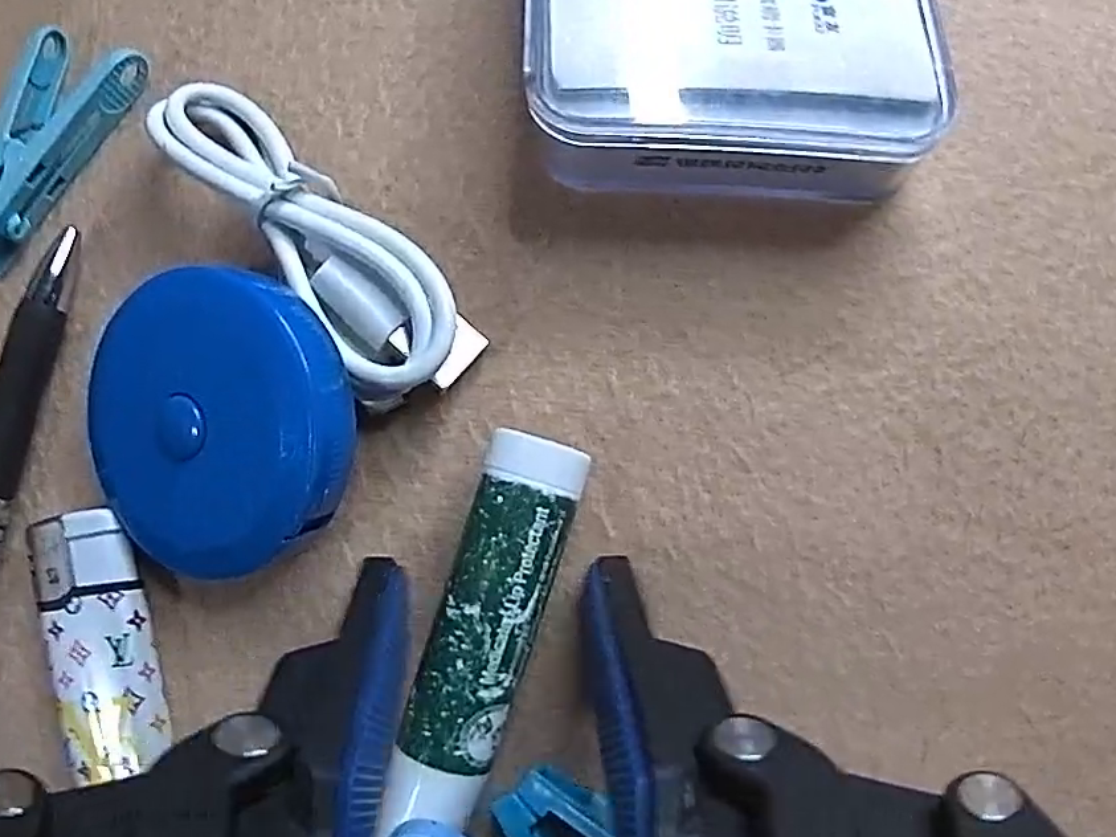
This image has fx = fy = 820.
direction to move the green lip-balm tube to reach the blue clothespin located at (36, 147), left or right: left
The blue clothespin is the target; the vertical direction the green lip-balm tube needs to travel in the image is up.
